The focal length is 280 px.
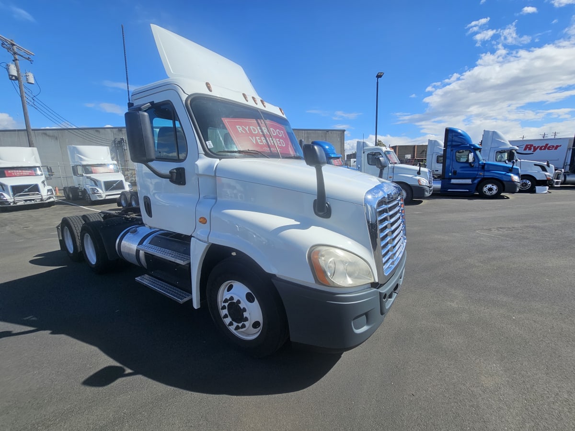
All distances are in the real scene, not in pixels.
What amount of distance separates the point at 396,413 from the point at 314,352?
0.79 metres

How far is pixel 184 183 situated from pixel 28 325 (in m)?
2.57

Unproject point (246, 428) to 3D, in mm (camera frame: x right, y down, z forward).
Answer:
(-289, 1486, 1960)

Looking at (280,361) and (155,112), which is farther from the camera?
(155,112)

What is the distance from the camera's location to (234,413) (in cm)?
208

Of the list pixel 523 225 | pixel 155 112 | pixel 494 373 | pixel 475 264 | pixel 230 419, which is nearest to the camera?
pixel 230 419

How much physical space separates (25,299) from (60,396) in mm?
2585

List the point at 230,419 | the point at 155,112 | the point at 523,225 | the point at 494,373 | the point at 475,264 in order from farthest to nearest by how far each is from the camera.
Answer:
the point at 523,225
the point at 475,264
the point at 155,112
the point at 494,373
the point at 230,419

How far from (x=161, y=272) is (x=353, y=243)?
102 inches

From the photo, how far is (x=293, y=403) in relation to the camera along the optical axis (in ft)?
7.10

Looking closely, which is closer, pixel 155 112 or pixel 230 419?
pixel 230 419

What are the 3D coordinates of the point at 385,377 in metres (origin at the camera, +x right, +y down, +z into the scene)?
(0.84, 1.38, 2.39)

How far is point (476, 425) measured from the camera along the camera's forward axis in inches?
76.0

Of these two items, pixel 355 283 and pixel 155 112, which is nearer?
pixel 355 283

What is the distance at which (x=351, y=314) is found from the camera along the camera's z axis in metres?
2.09

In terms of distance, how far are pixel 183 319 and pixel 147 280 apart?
70 centimetres

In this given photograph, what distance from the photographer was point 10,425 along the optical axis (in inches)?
78.5

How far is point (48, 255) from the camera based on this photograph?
20.5ft

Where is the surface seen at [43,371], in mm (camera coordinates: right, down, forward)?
(-2204, 1411, 2547)

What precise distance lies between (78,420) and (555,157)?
32.2 meters

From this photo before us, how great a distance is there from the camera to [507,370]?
2.43m

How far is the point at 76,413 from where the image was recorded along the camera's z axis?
2.08 metres

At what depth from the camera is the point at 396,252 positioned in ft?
8.78
